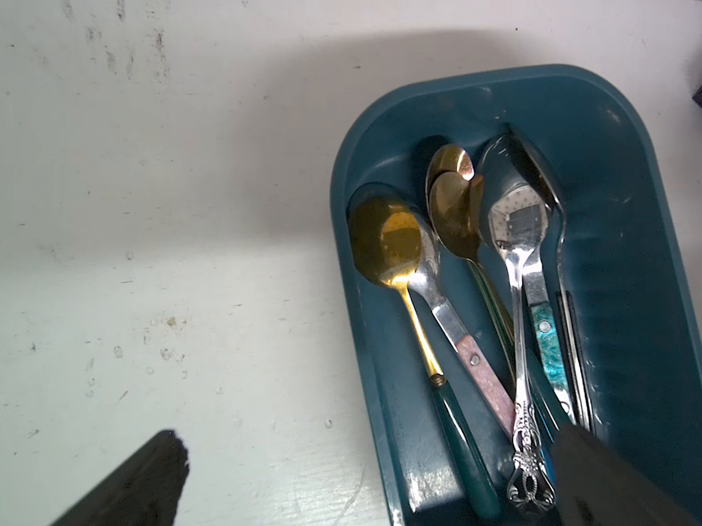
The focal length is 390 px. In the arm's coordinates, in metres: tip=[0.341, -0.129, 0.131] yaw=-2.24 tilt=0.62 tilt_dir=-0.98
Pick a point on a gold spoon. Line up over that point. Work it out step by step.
Gold spoon: at (385, 231)
Spot straight below the gripper: (326, 351)
Error right in the image ≈ 0.030 m
Error up in the image ≈ 0.062 m
Image right, in the arm's axes = (cos(yaw), sin(yaw)) = (cos(-2.24), sin(-2.24)) = (-0.620, -0.784)
Image up, in the arm's axes = (-sin(yaw), cos(yaw)) = (0.784, -0.620)
Move = error right × image right + error up × image up = 0.030 × (-0.620, -0.784) + 0.062 × (0.784, -0.620) = (0.030, -0.062) m
New position = tip + move = (0.341, -0.129) + (0.030, -0.062) = (0.371, -0.191) m
Distance to move = √(0.030² + (-0.062)²) = 0.069 m
Lined up to begin with (within 0.02 m)? 0.069 ≥ 0.02, so no
